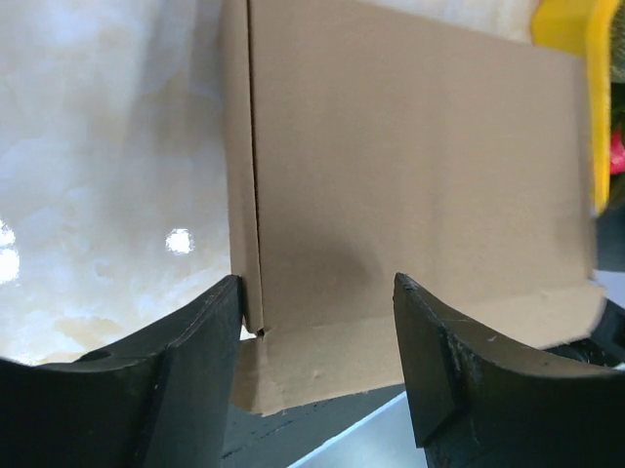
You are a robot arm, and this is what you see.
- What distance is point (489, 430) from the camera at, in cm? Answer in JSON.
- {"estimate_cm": 6}
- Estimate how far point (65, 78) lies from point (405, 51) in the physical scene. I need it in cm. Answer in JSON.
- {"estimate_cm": 13}
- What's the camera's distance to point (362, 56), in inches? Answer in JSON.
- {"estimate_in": 6}
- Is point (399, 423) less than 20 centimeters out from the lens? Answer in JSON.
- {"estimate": false}
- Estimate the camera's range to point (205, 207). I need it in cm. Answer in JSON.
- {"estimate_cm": 19}
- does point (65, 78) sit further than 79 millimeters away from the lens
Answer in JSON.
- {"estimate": true}
